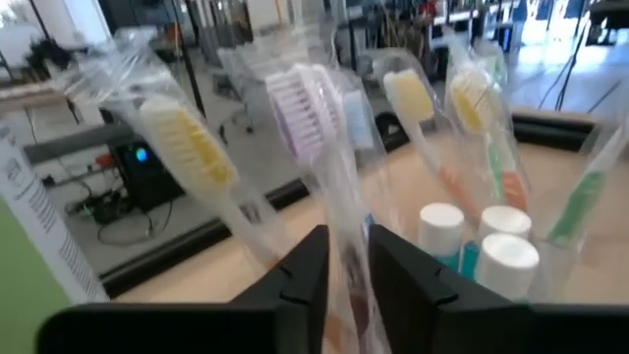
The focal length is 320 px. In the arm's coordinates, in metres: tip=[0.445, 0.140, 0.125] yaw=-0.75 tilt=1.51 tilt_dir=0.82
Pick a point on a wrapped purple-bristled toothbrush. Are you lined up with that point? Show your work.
Wrapped purple-bristled toothbrush: pixel (319, 139)
Going straight down, the gripper lands at: (346, 239)
Offset right in the image ≈ -0.006 m
Offset up in the image ≈ 0.008 m
Image right, in the arm's axes = (cos(yaw), sin(yaw)) = (cos(-0.75), sin(-0.75)) = (0.732, -0.682)
Image up, in the arm's axes = (-sin(yaw), cos(yaw)) = (0.682, 0.732)
Move = offset right × image right + offset up × image up = -0.006 × (0.732, -0.682) + 0.008 × (0.682, 0.732) = (0.001, 0.010) m
New position = tip + move = (0.445, 0.140) + (0.001, 0.010) = (0.446, 0.150) m
Length of the move = √(0.001² + 0.010²) = 0.010 m
Lined up (within 0.02 m)? 0.010 < 0.02, so yes
